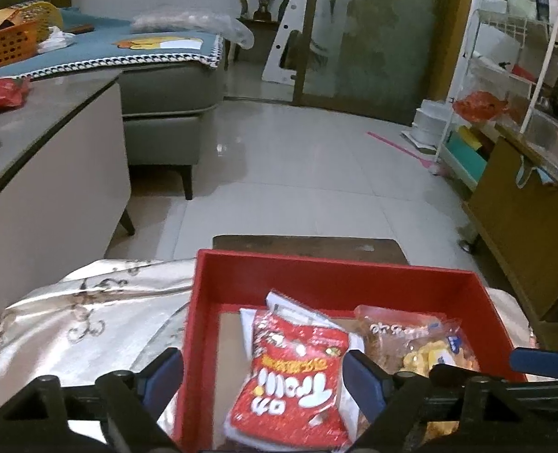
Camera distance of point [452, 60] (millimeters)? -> 1381 mm
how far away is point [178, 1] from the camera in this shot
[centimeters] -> 232 cm
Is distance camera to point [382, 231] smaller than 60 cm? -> no
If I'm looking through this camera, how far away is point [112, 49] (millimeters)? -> 667 mm
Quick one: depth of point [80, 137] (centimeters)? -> 44 cm
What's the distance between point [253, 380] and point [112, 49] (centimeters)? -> 80 cm
